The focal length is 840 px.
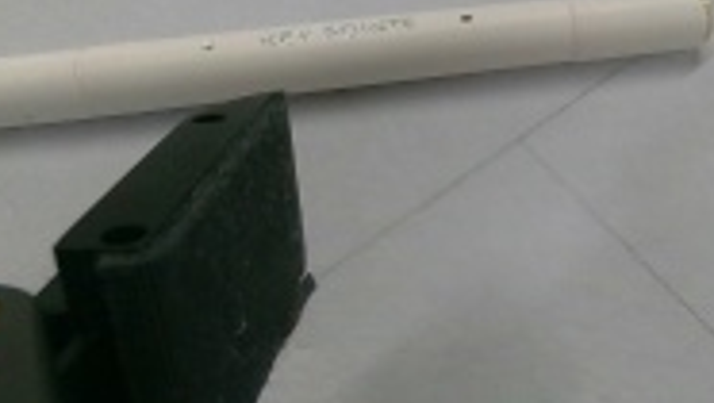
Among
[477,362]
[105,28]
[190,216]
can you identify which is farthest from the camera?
[105,28]

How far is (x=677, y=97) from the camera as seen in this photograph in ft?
0.509

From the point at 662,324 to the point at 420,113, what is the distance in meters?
0.060

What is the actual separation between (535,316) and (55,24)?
0.370 feet

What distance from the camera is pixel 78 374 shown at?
0.263ft

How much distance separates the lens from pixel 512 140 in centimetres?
15.5

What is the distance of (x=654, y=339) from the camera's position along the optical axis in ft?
0.433

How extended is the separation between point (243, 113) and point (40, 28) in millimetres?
93

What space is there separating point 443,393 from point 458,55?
6.3 cm

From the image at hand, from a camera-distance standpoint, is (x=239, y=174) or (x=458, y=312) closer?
(x=239, y=174)

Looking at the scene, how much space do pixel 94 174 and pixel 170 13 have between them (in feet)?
0.128

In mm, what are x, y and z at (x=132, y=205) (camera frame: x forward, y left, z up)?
(87, 21, 0)

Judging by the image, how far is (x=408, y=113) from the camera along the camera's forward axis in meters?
0.161

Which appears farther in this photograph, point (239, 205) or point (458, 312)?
point (458, 312)

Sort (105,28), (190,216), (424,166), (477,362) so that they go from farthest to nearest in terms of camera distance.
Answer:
1. (105,28)
2. (424,166)
3. (477,362)
4. (190,216)

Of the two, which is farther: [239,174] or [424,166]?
[424,166]

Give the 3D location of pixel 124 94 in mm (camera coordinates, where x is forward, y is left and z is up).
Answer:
(161, 40, 19)

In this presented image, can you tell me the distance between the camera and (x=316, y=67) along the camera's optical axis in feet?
0.519

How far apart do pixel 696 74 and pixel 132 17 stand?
11.4 cm

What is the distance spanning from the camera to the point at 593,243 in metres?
0.142

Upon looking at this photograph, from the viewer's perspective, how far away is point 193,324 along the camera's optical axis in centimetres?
8.3

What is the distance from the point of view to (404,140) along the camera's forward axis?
0.158m

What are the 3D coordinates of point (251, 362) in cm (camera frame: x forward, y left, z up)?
(9.8, 1.1, -1.8)
